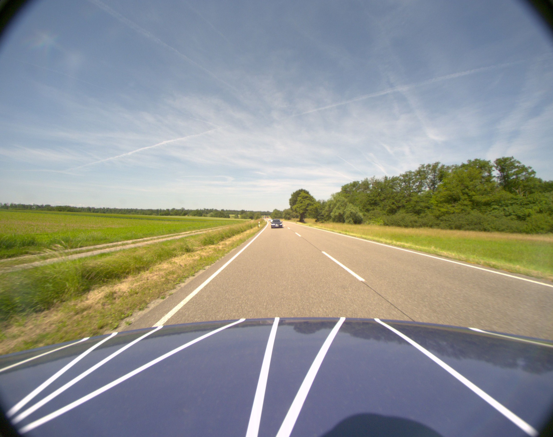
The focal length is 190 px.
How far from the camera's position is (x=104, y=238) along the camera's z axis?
44.1 feet

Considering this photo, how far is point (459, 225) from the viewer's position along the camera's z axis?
146ft

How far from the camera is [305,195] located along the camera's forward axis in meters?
71.3

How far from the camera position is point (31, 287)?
3.68 meters

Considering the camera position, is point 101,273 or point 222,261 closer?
point 101,273

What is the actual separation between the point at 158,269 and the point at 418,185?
80951 millimetres

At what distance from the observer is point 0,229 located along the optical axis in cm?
2022

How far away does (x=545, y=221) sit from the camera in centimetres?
3507

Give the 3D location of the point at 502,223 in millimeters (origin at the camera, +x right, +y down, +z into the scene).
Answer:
(45742, 686, 39559)

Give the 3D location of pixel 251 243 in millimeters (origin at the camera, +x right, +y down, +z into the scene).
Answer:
(-1832, 1587, 13720)

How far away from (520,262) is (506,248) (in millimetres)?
7811

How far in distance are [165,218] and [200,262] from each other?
2528 inches

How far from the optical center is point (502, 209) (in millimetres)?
44419

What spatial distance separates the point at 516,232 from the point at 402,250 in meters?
48.1

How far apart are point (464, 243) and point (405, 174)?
206 feet

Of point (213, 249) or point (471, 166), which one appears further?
point (471, 166)

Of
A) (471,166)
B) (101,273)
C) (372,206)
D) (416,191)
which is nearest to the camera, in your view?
(101,273)

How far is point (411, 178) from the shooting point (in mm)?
69237

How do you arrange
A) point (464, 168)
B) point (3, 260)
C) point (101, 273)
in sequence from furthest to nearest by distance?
point (464, 168)
point (3, 260)
point (101, 273)

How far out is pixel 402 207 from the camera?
242 ft

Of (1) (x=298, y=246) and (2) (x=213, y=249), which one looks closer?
(2) (x=213, y=249)

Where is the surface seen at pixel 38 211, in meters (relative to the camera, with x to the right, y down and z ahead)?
(-69.85, -2.70, 56.84)

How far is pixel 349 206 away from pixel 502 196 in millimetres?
36767
